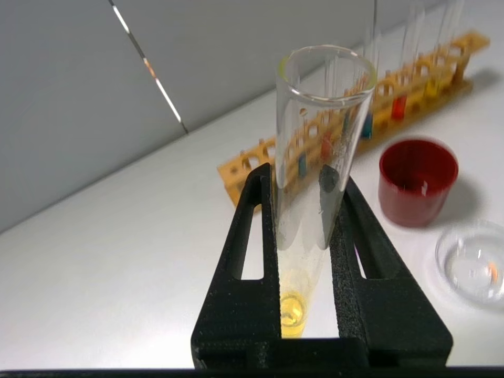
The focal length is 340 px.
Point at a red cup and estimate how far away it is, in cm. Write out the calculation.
Pixel: (417, 161)
Edges: (416, 226), (420, 139)
Apparent size = √((420 − 416)² + (226 − 139)²) = 87 px
Real size ≈ 10.6 cm
Depth = focal length × real size / apparent size = 340 × 10.6 / 87 = 41.4 cm
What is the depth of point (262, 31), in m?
0.547
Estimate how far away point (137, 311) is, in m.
0.448
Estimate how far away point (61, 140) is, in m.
0.524
